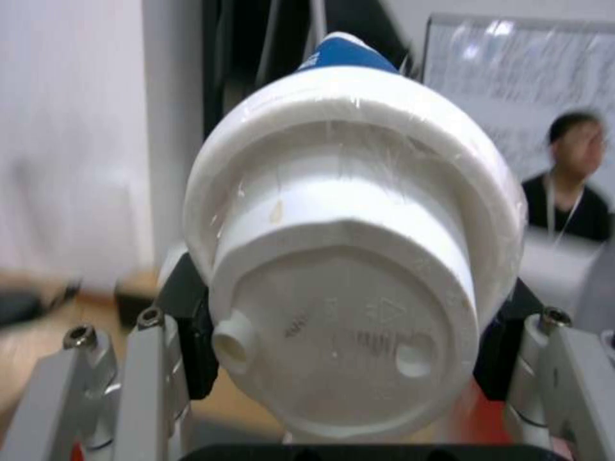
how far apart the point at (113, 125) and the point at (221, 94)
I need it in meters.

0.257 m

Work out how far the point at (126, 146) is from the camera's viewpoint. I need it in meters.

0.703 m

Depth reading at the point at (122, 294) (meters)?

0.739 m

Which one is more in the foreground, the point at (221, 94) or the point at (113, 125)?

The point at (113, 125)

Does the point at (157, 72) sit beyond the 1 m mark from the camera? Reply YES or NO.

NO

